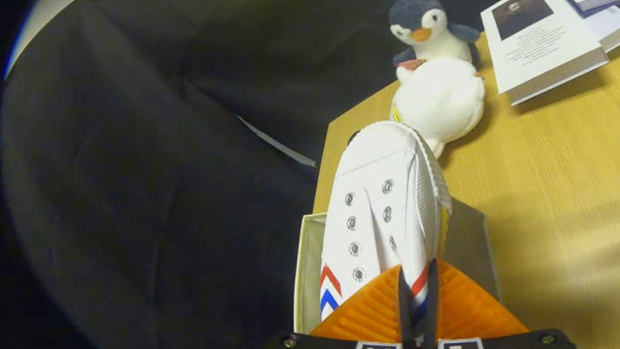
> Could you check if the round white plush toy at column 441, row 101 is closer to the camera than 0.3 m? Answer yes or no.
no
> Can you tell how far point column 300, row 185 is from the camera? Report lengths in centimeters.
around 108 cm
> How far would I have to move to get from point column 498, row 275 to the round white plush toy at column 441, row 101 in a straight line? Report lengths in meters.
around 0.30 m
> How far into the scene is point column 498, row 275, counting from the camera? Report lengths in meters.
around 0.29 m
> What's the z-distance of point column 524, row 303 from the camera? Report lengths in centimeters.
around 25 cm
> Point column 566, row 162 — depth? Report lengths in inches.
around 10 in
